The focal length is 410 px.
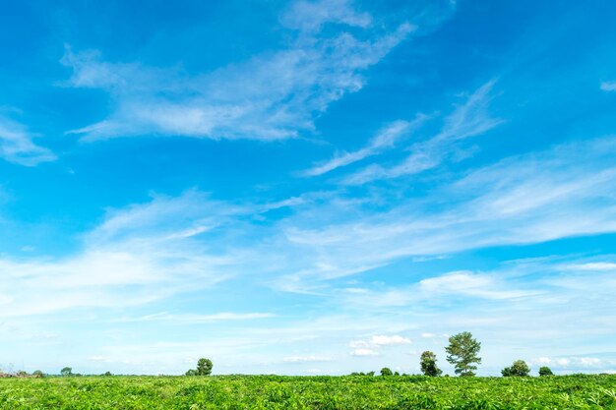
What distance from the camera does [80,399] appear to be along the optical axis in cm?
2484

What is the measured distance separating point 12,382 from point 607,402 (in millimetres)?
42933

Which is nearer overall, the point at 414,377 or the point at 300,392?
the point at 300,392

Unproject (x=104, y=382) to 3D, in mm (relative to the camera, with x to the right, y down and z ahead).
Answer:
(-16234, 14229, 33094)

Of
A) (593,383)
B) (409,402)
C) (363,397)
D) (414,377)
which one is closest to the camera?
(409,402)

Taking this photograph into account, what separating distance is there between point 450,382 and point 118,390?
24.3m

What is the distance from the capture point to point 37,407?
21938mm

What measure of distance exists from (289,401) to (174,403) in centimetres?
654

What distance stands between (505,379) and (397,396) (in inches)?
823

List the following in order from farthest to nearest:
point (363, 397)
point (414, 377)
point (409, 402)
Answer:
1. point (414, 377)
2. point (363, 397)
3. point (409, 402)

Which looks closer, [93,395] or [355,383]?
[93,395]

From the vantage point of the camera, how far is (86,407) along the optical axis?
71.2 ft

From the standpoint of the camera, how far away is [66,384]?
108ft

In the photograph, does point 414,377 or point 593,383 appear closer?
point 593,383

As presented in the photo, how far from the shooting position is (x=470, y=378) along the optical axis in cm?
3906

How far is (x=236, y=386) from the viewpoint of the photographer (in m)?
29.6

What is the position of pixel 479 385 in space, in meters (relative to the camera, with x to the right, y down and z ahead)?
(12.38, 13.06, 29.88)

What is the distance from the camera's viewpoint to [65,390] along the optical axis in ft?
93.6

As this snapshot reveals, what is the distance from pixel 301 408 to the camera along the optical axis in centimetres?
2053

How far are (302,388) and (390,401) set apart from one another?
25.5 feet

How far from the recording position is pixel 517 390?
25.9 meters

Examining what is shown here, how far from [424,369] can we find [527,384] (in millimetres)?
35857

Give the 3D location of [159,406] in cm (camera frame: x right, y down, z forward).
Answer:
(-774, 1054, 2164)
